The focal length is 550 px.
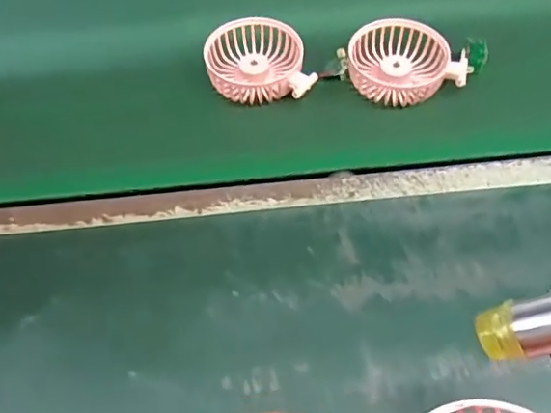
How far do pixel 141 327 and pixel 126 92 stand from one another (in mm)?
343

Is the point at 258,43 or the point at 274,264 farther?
the point at 258,43

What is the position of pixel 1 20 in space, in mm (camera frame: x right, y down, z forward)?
(-357, -242, 719)

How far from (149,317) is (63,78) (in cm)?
32.3

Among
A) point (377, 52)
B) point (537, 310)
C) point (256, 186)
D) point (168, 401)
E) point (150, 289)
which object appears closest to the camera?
point (537, 310)

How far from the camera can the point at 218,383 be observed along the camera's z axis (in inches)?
14.06

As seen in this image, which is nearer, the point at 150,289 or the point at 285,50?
the point at 150,289

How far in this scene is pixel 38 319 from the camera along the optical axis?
1.269 feet

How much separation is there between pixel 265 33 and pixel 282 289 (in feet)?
0.854

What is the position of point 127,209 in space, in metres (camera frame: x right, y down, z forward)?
(-0.116, 0.003, 0.433)

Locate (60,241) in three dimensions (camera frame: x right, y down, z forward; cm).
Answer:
(-16.3, 2.7, 41.9)

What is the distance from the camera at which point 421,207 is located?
42.4cm

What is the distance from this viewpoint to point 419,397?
351 millimetres

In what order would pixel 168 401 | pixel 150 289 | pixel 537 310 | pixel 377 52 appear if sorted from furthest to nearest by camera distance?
1. pixel 377 52
2. pixel 150 289
3. pixel 168 401
4. pixel 537 310

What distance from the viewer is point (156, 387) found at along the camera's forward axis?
359mm

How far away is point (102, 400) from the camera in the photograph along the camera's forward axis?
1.165 ft

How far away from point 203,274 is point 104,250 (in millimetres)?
78

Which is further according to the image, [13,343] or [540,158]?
[540,158]

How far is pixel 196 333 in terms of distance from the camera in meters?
0.378

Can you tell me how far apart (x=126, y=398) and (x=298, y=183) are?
0.201 metres

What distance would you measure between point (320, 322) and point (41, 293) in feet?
0.661

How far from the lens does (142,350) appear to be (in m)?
0.374

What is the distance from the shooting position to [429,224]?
41.7cm
